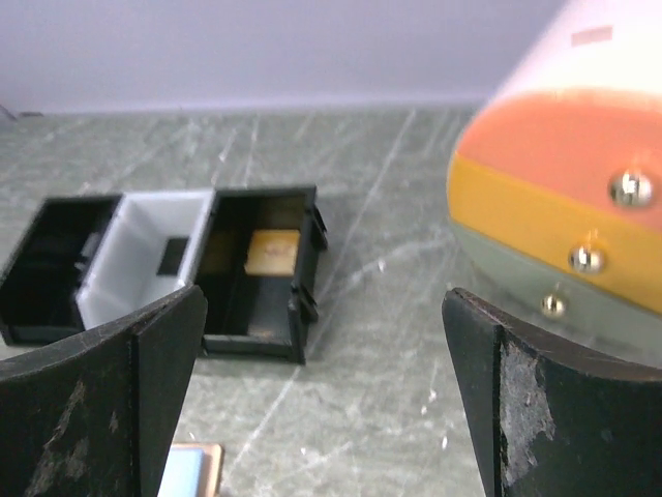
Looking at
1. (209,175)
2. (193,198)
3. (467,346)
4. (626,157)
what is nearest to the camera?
(467,346)

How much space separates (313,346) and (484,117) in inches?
10.99

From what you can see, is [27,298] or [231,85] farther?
[231,85]

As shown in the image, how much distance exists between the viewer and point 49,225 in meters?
0.512

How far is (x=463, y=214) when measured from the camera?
342 mm

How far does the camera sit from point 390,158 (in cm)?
54.1

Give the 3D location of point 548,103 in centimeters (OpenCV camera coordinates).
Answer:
(11.6, -7.8, 22.2)

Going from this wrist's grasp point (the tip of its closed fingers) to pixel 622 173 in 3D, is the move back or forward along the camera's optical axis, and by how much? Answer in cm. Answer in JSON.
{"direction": "forward", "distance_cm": 7.3}

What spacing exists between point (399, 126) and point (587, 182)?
14.07 inches

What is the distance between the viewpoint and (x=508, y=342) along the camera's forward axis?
0.307 feet

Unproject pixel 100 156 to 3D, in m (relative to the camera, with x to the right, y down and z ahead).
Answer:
(-0.392, -0.146, 0.665)

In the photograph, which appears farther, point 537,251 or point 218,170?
point 218,170

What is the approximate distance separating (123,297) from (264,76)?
0.373 meters

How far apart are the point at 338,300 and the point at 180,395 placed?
32.7cm

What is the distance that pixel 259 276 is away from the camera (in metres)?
0.481

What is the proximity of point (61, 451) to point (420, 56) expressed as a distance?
566 mm

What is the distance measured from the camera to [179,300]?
0.128 meters

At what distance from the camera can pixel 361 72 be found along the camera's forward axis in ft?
1.887

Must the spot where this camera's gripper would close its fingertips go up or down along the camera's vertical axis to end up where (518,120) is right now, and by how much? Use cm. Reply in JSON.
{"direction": "up", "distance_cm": 9.1}

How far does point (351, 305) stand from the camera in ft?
1.455

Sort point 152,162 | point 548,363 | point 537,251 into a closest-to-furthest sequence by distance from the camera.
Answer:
point 548,363 → point 537,251 → point 152,162

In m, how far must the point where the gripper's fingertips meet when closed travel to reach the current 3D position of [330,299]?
0.306

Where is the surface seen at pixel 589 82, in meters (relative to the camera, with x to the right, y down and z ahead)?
(0.132, -0.086, 0.212)

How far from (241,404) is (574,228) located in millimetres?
340

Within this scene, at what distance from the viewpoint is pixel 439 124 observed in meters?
0.556

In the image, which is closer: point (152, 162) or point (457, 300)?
point (457, 300)

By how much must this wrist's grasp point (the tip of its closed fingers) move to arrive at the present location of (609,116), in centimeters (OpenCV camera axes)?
(14.2, -8.3, 5.6)
